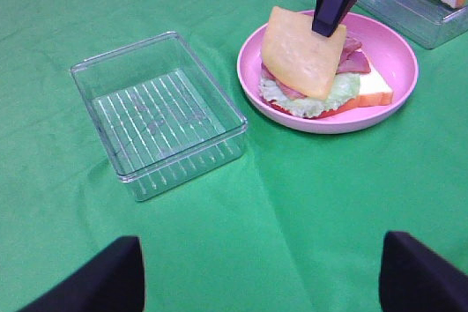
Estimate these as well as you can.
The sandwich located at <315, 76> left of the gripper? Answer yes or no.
No
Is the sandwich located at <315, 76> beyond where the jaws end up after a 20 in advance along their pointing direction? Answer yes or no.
No
